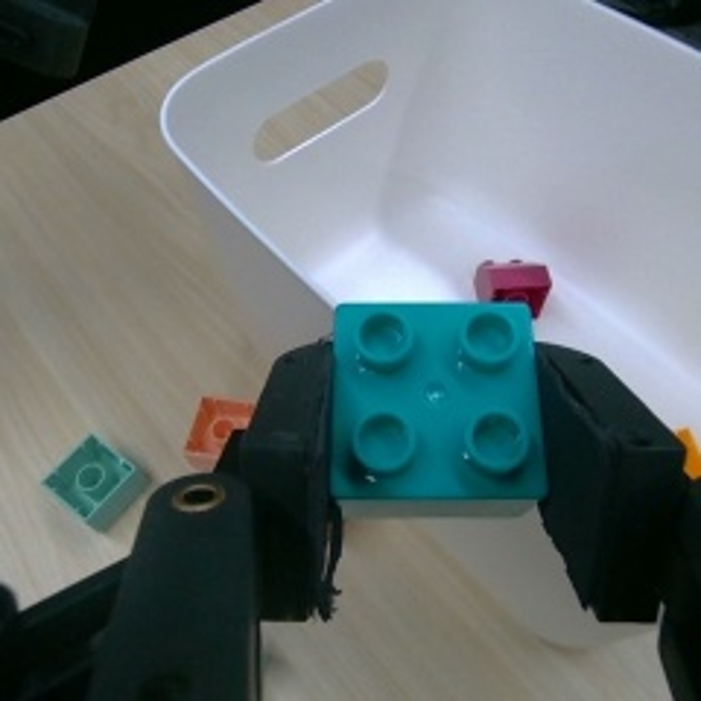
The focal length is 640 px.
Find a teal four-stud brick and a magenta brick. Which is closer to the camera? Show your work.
Teal four-stud brick: at (436, 410), depth ≈ 9.5 cm
Magenta brick: at (515, 284), depth ≈ 32.9 cm
Depths: 9.5 < 32.9
Closer: teal four-stud brick
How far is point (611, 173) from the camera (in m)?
0.307
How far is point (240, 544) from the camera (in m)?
0.061
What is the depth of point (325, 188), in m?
0.339
